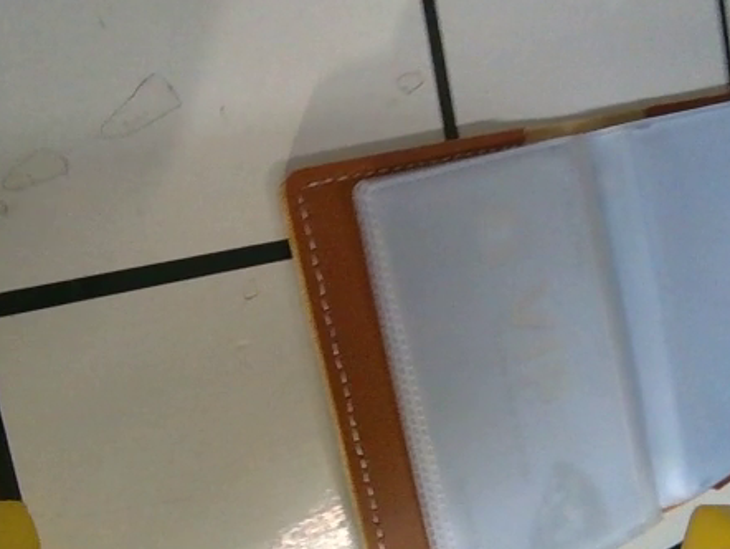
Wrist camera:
Estimate the distance that separates the white tiled table @ [154, 63] and the card holder @ [336, 394]. Tell me briefly. Somewhere around 70mm.
distance from camera to the spot at pixel [661, 12]? Answer in a sentence. It's roughly 178mm from the lens.
Is the spot at pixel [433, 167] in excess of 60mm from the lens? Answer yes or no. Yes.
How far off is the spot at pixel [694, 316] from the spot at pixel [433, 167]? Tell me briefly. Roughly 86mm.
